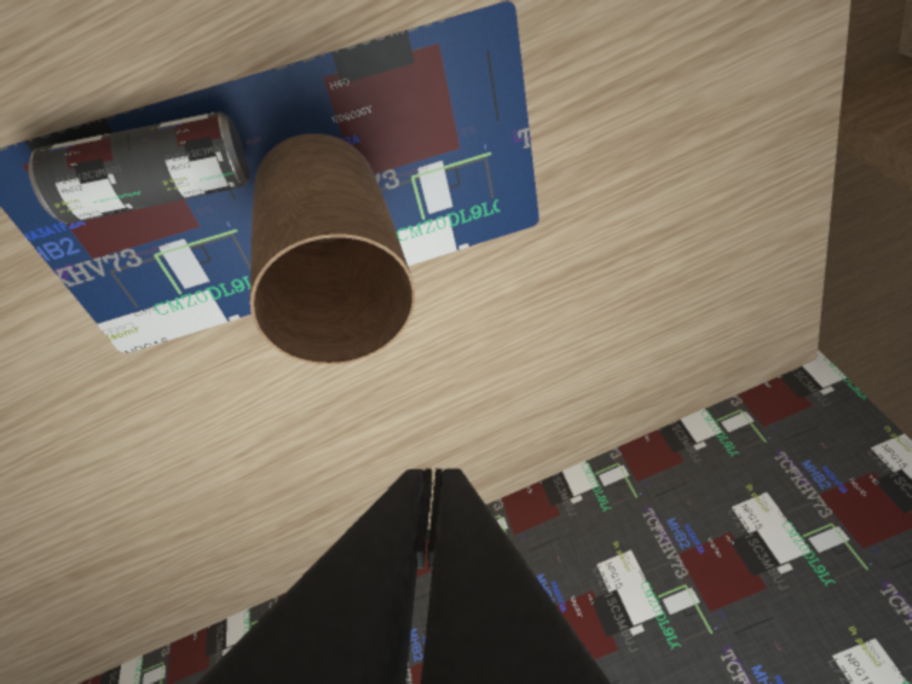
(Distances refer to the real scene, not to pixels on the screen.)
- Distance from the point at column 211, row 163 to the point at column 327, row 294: 126 mm
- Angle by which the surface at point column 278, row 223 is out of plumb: 0°
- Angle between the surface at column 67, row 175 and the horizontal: 33°
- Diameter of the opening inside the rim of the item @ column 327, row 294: 101 mm
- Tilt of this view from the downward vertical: 44°
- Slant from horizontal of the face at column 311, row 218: 90°
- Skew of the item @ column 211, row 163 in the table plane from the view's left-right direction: 6°
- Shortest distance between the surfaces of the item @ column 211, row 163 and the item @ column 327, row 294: 7 mm
